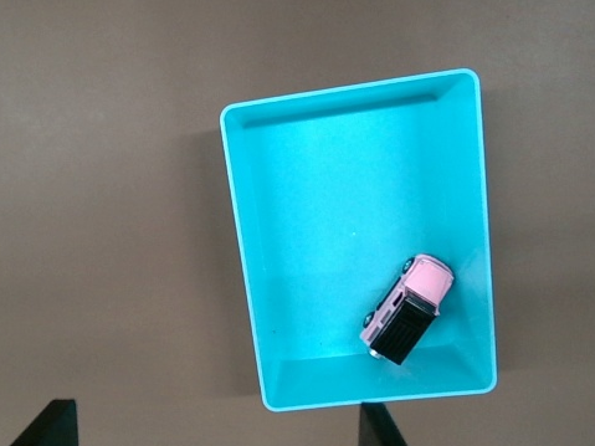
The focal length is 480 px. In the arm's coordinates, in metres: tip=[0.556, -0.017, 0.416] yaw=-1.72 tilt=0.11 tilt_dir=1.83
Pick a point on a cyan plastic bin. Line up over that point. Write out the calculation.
Cyan plastic bin: pixel (355, 179)
Where the gripper would land: (279, 230)
Offset right in the image ≈ 0.091 m
Offset up in the image ≈ 0.062 m
Image right, in the arm's axes = (cos(yaw), sin(yaw)) = (cos(-1.72), sin(-1.72)) = (-0.149, -0.989)
Image up, in the arm's axes = (-sin(yaw), cos(yaw)) = (0.989, -0.149)
Move = offset right * image right + offset up * image up = 0.091 * (-0.149, -0.989) + 0.062 * (0.989, -0.149) = (0.048, -0.099) m
New position = tip + move = (0.556, -0.017) + (0.048, -0.099) = (0.604, -0.116) m
Distance to move = sqrt(0.048^2 + (-0.099)^2) = 0.110 m
Lined up before the move (within 0.02 m)? 0.110 >= 0.02, so no
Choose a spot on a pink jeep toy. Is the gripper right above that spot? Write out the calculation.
Pink jeep toy: pixel (405, 313)
Where the gripper would land: (279, 230)
Offset right in the image ≈ 0.137 m
Offset up in the image ≈ -0.077 m
Image right, in the arm's axes = (cos(yaw), sin(yaw)) = (cos(-1.72), sin(-1.72)) = (-0.149, -0.989)
Image up, in the arm's axes = (-sin(yaw), cos(yaw)) = (0.989, -0.149)
Move = offset right * image right + offset up * image up = 0.137 * (-0.149, -0.989) + (-0.077) * (0.989, -0.149) = (-0.097, -0.124) m
New position = tip + move = (0.556, -0.017) + (-0.097, -0.124) = (0.459, -0.141) m
Distance to move = sqrt((-0.097)^2 + (-0.124)^2) = 0.157 m
Lined up (within 0.02 m)? 0.157 >= 0.02, so no
